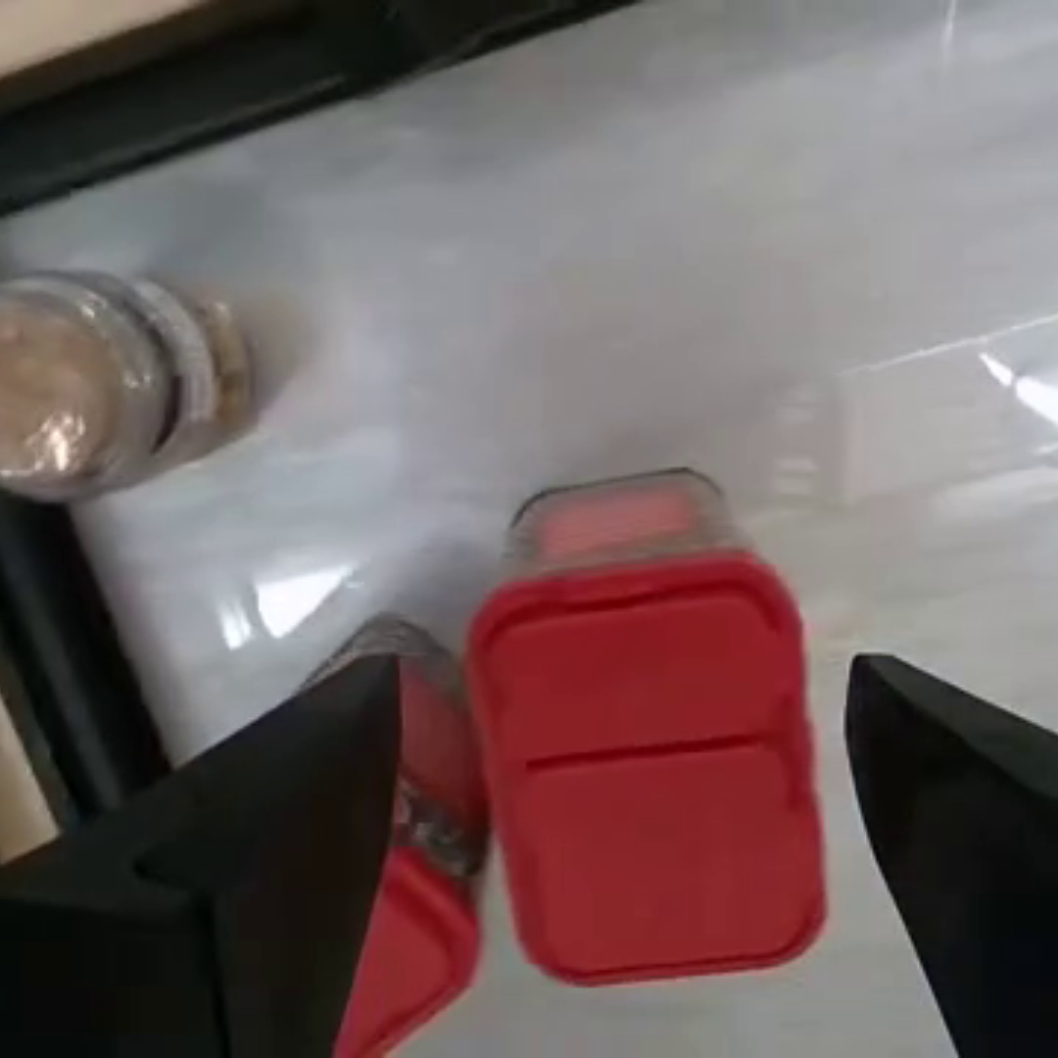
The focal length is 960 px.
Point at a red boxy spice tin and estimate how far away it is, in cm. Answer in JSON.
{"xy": [636, 636], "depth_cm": 13.4}
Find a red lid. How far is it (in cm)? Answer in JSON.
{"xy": [418, 938], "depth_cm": 14.4}
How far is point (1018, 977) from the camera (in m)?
0.075
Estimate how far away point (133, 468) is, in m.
0.170
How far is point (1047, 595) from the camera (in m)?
0.210
